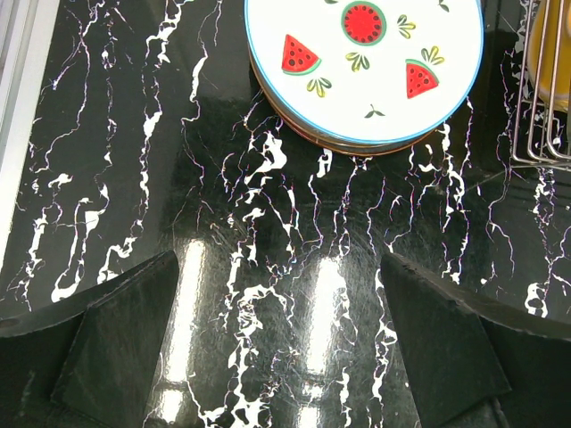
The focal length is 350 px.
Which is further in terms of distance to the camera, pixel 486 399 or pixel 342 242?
pixel 342 242

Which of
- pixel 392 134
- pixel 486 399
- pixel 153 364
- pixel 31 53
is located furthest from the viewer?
pixel 31 53

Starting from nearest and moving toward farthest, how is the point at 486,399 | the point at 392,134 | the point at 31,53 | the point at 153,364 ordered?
1. the point at 486,399
2. the point at 153,364
3. the point at 392,134
4. the point at 31,53

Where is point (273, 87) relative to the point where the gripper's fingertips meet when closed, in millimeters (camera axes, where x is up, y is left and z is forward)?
(120, 9, 121)

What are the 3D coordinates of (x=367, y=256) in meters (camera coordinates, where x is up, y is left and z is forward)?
(-0.040, -0.081, 0.353)

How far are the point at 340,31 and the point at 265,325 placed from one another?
275 millimetres

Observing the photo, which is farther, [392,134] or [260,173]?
[260,173]

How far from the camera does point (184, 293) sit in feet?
1.10

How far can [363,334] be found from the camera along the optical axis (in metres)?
0.35

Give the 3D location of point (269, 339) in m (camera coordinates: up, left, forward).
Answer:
(-0.120, 0.017, 0.341)

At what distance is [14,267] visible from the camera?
0.33 metres

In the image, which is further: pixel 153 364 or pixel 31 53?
pixel 31 53

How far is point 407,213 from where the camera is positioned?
359mm

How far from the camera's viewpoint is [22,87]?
33.9 cm

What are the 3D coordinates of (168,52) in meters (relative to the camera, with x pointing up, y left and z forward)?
(0.168, 0.120, 0.350)

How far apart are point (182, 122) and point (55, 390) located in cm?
31.2

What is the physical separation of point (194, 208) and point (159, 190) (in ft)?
0.13

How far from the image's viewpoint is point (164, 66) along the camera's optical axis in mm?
349

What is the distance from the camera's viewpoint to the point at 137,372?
0.11 m

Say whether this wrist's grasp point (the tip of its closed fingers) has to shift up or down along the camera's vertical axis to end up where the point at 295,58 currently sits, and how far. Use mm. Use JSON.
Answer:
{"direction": "up", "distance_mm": 150}

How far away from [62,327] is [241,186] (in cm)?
28.0

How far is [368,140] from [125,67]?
0.832 ft

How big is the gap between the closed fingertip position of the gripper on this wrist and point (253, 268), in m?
0.20

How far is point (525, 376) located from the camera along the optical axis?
6.3cm

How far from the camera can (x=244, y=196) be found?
34.7 cm

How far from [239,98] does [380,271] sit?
227 millimetres

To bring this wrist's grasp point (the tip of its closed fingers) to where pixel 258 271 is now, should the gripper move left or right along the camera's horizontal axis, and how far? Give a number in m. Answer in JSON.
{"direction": "left", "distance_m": 0.026}
